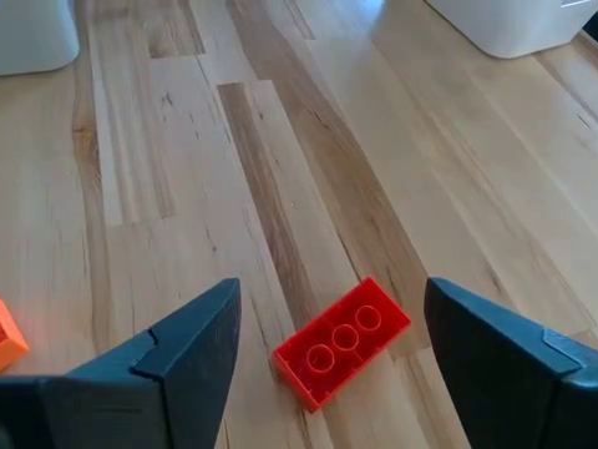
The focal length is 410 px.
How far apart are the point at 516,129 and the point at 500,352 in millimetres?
305

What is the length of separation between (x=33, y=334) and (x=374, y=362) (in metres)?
0.169

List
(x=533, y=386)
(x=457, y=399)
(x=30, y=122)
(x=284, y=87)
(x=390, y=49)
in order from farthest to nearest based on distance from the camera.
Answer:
(x=390, y=49)
(x=284, y=87)
(x=30, y=122)
(x=457, y=399)
(x=533, y=386)

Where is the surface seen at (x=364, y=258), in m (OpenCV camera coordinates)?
(0.039, 0.020, 0.240)

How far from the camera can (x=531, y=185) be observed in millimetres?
291

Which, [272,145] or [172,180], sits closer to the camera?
[172,180]

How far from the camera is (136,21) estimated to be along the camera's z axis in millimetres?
342

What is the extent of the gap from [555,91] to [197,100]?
313mm

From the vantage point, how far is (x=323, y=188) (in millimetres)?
265

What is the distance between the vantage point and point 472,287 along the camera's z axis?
0.239 meters

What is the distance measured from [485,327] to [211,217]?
189 millimetres

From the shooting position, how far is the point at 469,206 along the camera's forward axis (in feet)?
0.895

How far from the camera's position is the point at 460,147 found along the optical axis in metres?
0.303

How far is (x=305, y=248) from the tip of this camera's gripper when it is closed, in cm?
13.0

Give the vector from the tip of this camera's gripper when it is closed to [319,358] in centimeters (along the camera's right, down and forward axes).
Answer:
(-0.1, 4.3, 7.8)

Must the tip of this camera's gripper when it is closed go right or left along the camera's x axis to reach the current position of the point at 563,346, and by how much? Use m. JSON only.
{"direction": "right", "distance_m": 0.034}

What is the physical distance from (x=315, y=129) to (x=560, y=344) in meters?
0.247

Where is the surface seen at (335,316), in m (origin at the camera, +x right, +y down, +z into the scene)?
(0.018, 0.045, 0.198)

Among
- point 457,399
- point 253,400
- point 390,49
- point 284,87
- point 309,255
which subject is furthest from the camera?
point 390,49

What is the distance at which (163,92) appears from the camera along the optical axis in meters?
0.298

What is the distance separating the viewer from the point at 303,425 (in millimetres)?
187

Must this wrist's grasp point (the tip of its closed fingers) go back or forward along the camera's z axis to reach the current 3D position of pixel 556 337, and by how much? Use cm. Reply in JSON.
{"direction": "back", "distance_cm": 3.8}

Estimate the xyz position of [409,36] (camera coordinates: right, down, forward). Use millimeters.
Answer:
(104, -178, 380)

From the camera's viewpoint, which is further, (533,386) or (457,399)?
(457,399)

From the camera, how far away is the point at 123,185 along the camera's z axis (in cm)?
24.8

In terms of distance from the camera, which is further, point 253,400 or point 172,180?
point 172,180

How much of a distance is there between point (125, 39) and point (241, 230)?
0.681 feet
